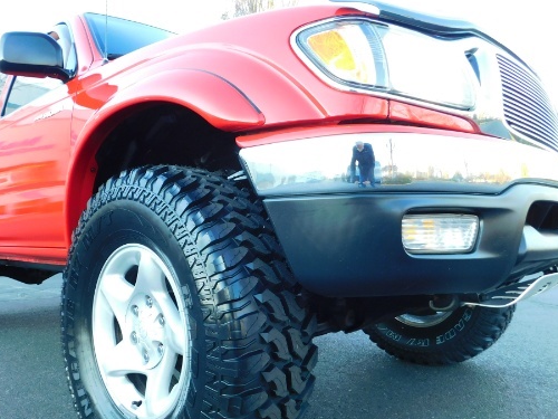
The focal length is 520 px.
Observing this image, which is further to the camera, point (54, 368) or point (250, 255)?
point (54, 368)

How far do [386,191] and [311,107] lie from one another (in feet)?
0.87

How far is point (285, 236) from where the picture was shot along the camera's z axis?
1.19 metres

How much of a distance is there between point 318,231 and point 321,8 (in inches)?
23.6

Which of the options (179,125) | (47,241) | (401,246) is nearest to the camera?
(401,246)

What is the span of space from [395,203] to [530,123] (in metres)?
0.69

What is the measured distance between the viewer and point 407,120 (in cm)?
123

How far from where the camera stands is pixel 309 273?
3.85 feet

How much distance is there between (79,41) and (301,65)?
1512mm

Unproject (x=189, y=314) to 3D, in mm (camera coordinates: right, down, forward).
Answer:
(-213, 249, 1228)

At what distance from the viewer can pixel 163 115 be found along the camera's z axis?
170 centimetres

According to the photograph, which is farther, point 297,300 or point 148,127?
point 148,127

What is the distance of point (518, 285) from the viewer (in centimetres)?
155

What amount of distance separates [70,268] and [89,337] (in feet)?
0.75

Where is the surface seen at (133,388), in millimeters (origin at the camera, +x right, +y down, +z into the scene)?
(-435, 534, 1538)

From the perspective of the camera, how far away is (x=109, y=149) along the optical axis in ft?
6.17

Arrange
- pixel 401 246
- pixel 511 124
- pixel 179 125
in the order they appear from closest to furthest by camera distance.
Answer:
pixel 401 246, pixel 511 124, pixel 179 125

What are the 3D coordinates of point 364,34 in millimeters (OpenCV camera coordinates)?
(209, -431, 1297)

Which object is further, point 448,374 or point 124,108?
point 448,374

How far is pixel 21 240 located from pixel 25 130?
52cm

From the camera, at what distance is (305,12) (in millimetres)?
1359

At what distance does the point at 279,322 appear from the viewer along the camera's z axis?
1.19 meters

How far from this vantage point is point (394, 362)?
8.82 ft
